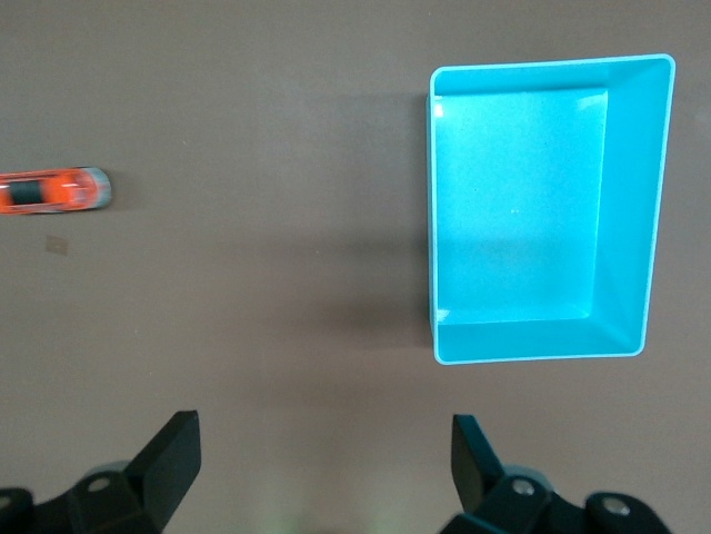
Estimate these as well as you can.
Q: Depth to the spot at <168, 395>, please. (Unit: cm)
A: 62.2 centimeters
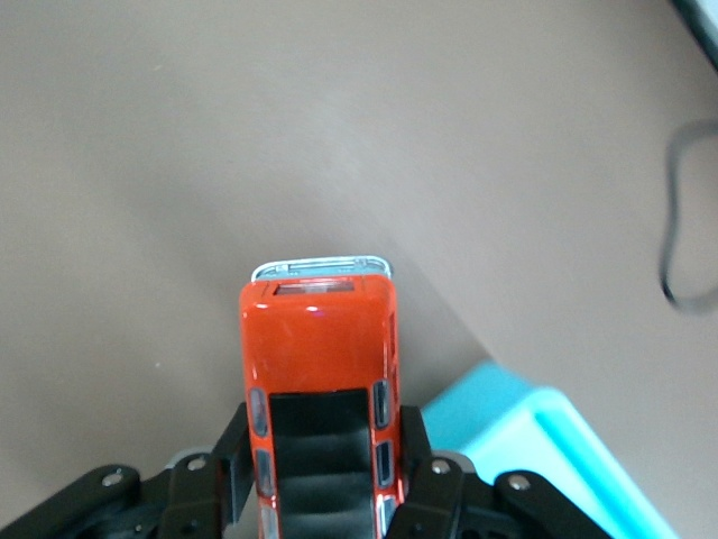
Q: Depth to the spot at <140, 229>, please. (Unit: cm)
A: 31.5 centimeters
